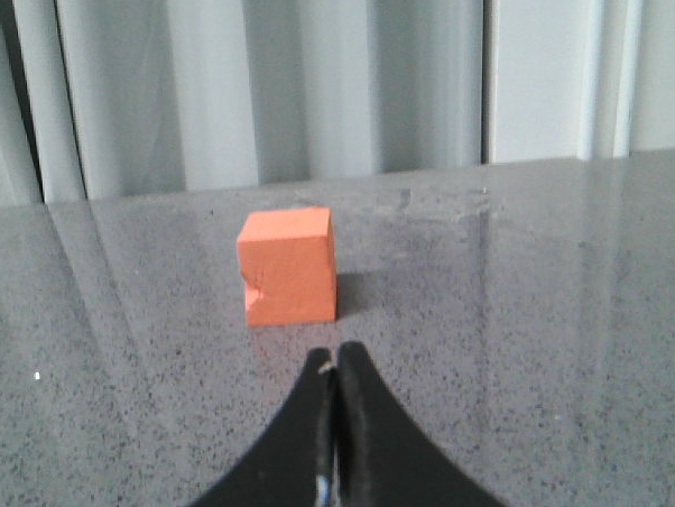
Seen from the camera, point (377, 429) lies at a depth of 8 centimetres.
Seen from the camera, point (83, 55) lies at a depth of 66 centimetres.
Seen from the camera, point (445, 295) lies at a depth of 40 centimetres.
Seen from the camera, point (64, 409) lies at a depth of 30 centimetres.
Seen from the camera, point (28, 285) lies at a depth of 47 centimetres.
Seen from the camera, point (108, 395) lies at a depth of 31 centimetres.
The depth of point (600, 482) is 23 centimetres.
